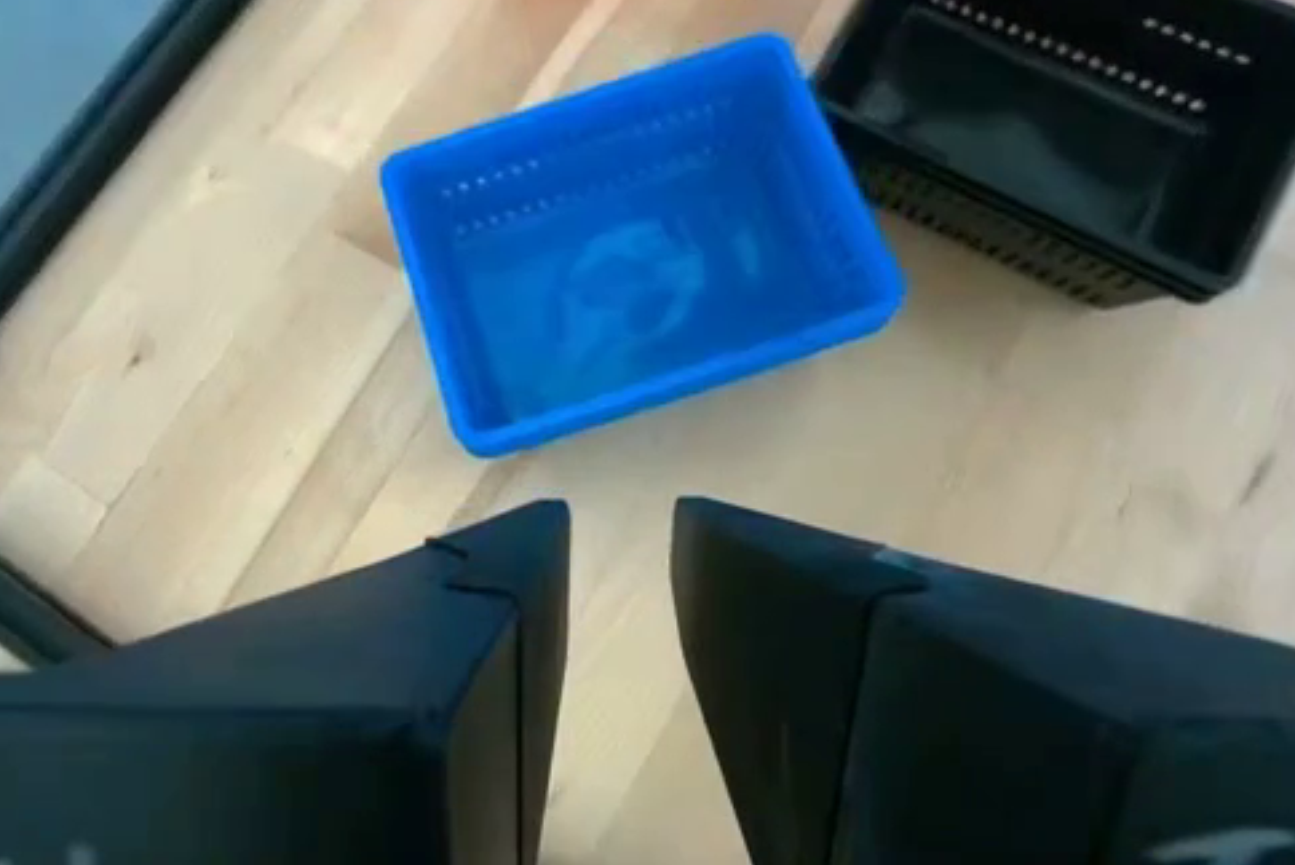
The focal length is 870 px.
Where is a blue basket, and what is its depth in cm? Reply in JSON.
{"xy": [648, 255], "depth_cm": 36.2}
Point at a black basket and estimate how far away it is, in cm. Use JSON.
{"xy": [1076, 95], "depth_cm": 37.3}
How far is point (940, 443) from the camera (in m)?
0.340
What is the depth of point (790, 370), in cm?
35.3
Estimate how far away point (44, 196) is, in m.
0.388
